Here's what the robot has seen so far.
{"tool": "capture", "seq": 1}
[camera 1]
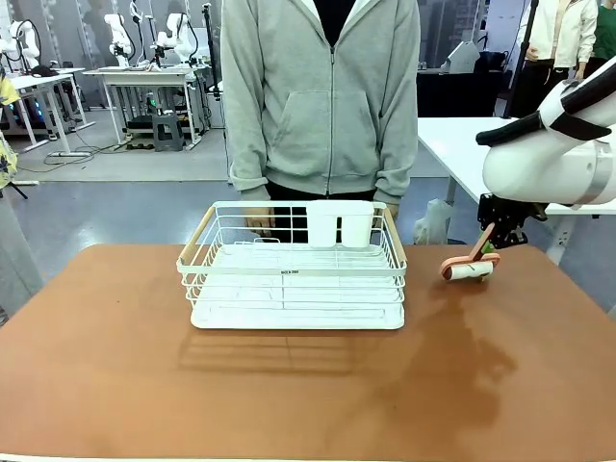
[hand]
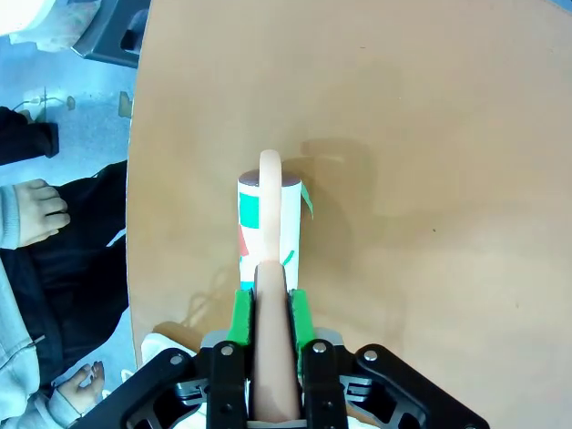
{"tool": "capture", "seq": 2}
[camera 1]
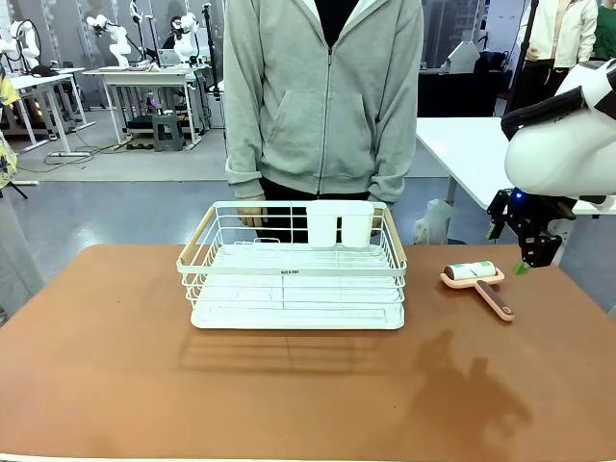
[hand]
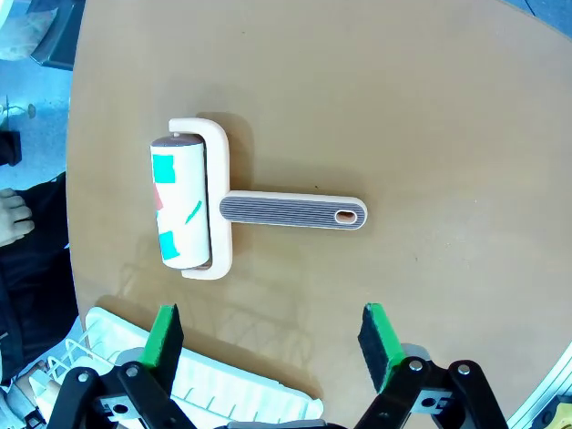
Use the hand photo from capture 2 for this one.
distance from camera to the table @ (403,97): 22 cm
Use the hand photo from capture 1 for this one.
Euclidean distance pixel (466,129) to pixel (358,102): 8 cm
